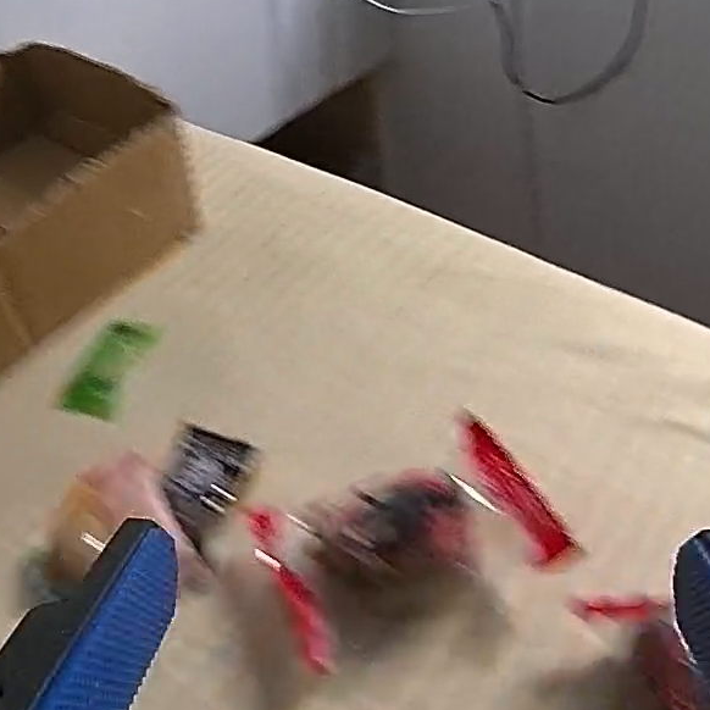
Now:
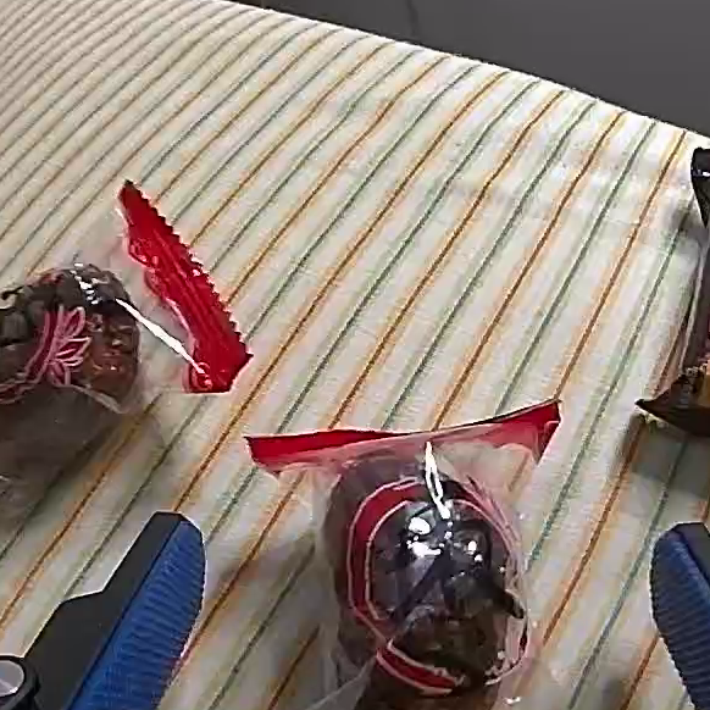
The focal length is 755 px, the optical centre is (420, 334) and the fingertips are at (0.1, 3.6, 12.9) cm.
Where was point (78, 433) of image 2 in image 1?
[430, 590]
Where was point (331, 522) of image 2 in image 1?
[640, 652]
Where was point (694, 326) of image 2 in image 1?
out of view
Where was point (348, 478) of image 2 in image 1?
[653, 625]
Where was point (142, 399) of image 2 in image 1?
[481, 568]
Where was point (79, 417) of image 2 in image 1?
[432, 578]
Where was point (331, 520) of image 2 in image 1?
[640, 651]
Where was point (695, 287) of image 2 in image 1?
out of view
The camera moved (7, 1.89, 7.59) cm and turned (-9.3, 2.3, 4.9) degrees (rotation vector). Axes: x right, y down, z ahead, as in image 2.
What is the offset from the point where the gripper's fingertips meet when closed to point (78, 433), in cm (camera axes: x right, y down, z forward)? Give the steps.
Same point in image 1: (430, 590)
Lens distortion: too large to triangulate
Estimated depth ≈ 14.1 cm
Right of the camera ≈ -6.9 cm
Down from the camera ≈ 2.0 cm
From the fingertips = (right, down, depth) - fingertips = (-6.9, 2.0, 14.1) - (0.1, 3.6, 12.9) = (-7.0, -1.6, 1.2) cm
Between the fingers? no
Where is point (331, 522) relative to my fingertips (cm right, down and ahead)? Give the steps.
Same point in image 1: (640, 652)
Lens distortion: too large to triangulate
Estimated depth ≈ 11.3 cm
Right of the camera = (x - centre x) * depth / focal length = (331 - 420) * 11.3 / 755 = -1.3 cm
Down from the camera = (y - centre y) * depth / focal length = (522 - 334) * 11.3 / 755 = 2.8 cm
From the fingertips = (right, down, depth) - fingertips = (-1.3, 2.8, 11.3) - (0.1, 3.6, 12.9) = (-1.4, -0.8, -1.6) cm
Between the fingers? maybe
